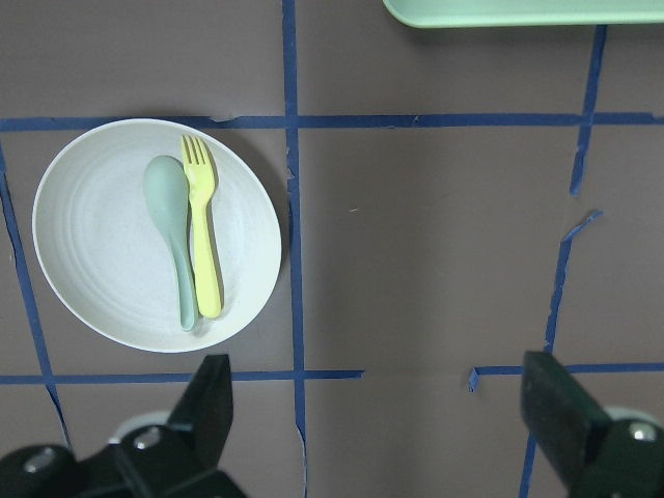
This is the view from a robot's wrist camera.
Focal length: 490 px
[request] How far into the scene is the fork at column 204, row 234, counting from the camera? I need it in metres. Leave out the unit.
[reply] 0.409
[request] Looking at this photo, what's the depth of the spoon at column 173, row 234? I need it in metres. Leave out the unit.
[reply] 0.409
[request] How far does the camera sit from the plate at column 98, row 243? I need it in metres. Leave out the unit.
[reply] 0.420
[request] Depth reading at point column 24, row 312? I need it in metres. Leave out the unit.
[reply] 0.441
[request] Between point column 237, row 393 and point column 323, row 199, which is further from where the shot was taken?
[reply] point column 237, row 393
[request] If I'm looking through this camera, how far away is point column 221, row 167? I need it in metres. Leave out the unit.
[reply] 0.394
